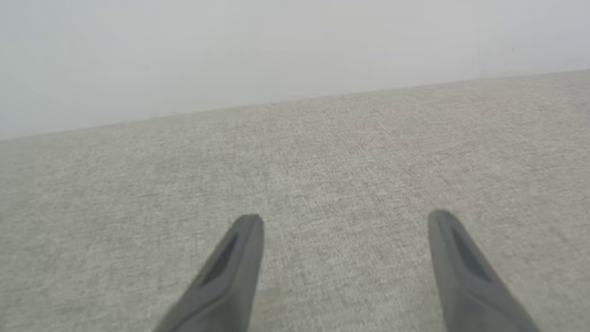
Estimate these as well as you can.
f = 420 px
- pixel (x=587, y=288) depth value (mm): 112
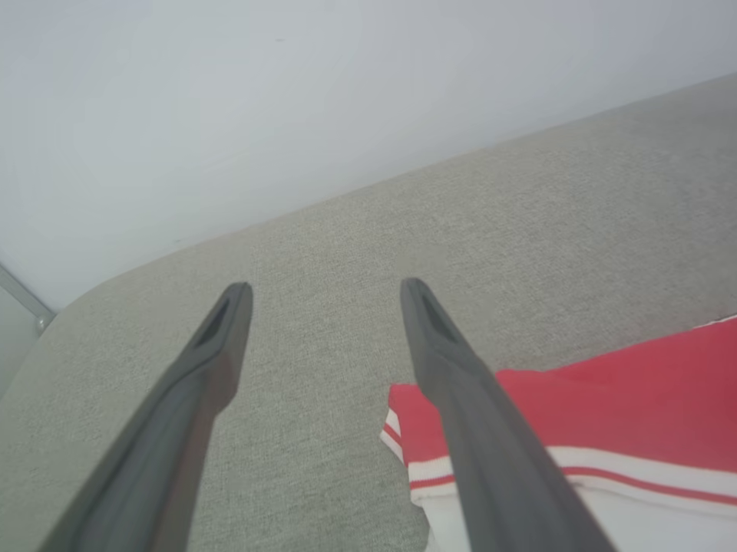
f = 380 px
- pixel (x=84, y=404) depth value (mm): 290
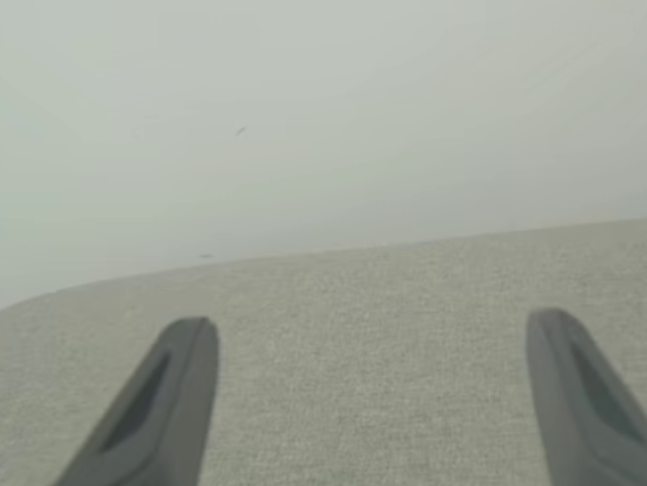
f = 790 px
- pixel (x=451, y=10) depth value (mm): 598
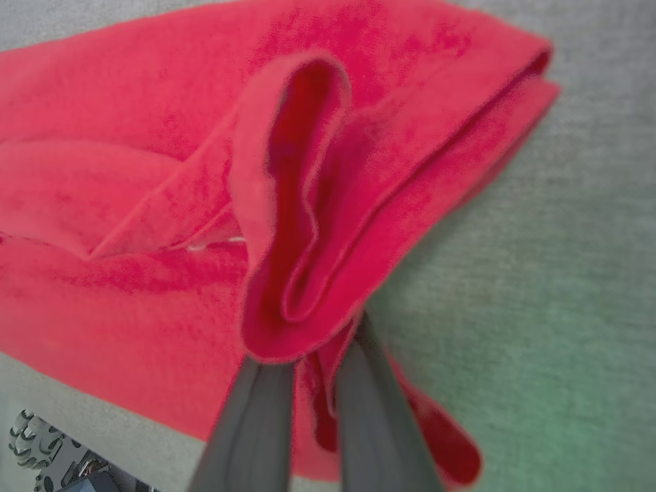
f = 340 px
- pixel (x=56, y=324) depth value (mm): 142
